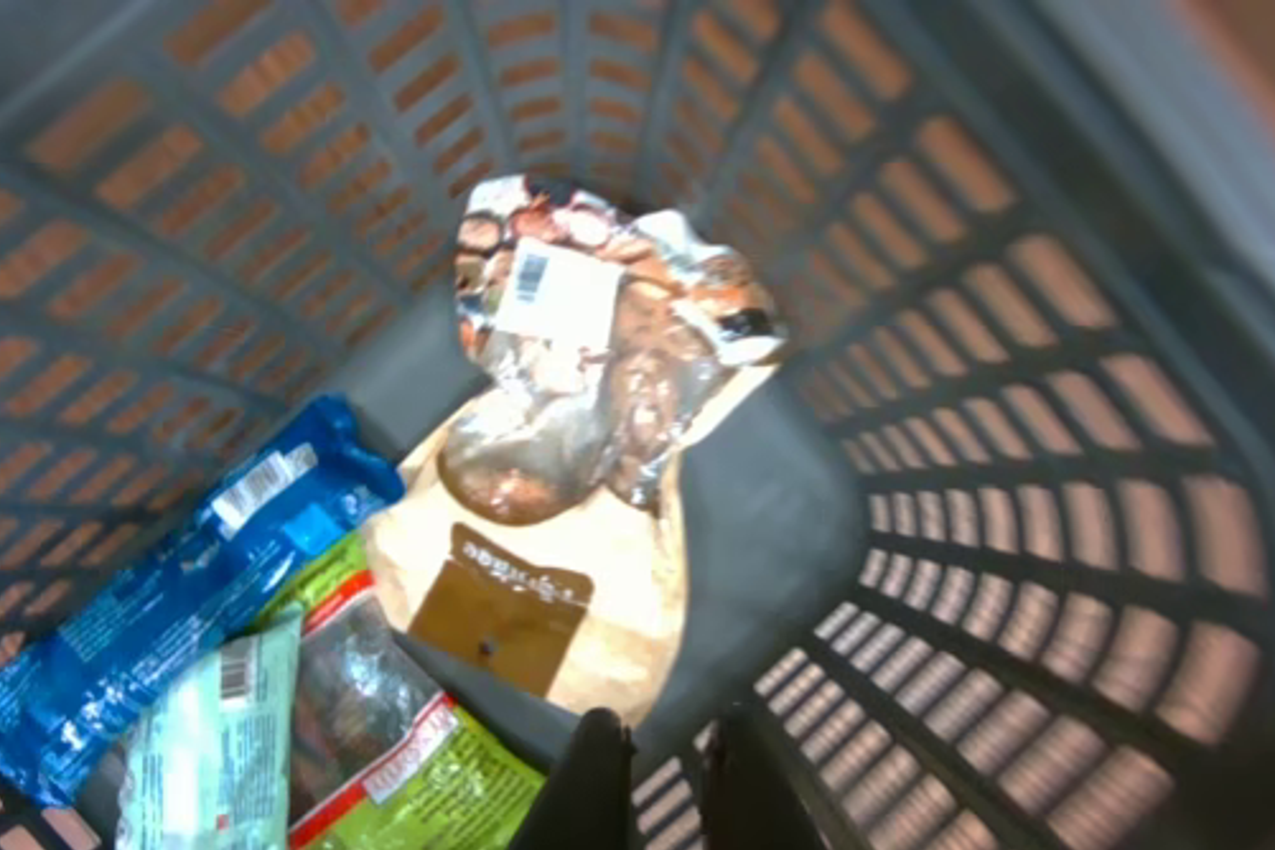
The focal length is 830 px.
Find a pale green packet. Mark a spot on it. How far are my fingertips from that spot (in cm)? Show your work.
Where the fingertips would meet: at (648, 754), depth ~ 9.5 cm
Pale green packet: at (202, 843), depth ~ 32.2 cm
Forward = object depth - fingertip depth = 32.2 - 9.5 = 22.7 cm
Right of the fingertips ~ -17.8 cm
Down from the fingertips ~ 11.7 cm
Total distance = sqrt(forward**2 + right**2 + down**2) = sqrt(22.7**2 + (-17.8)**2 + 11.7**2) = 31.1 cm
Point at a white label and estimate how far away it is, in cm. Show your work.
Location: (558, 304)
Opposite edges: (509, 282), (612, 311)
Size in the image = sqrt((612 - 509)**2 + (311 - 282)**2) = 107 px
Real size ~ 4.5 cm
Distance from the camera = focal length * real size / size in the image = 830 * 4.5 / 107 = 34.9 cm
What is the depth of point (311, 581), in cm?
36.8
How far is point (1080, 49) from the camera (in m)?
0.145
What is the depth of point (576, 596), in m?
0.366
